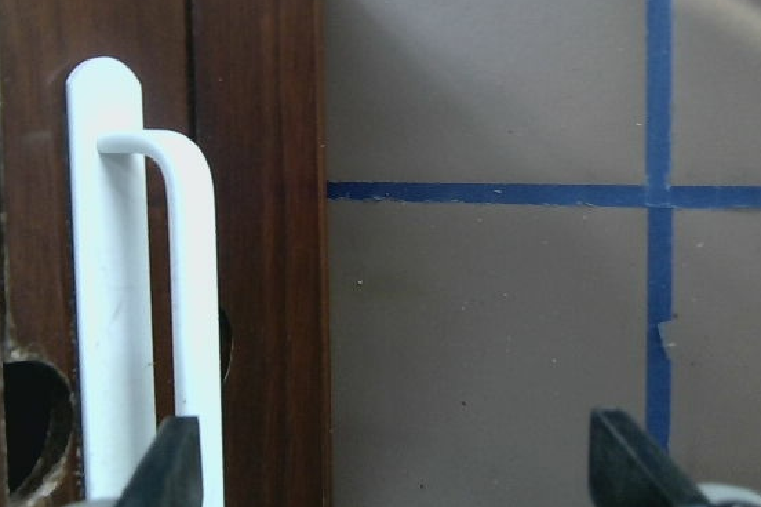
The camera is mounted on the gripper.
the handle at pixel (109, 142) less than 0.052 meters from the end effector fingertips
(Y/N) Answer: N
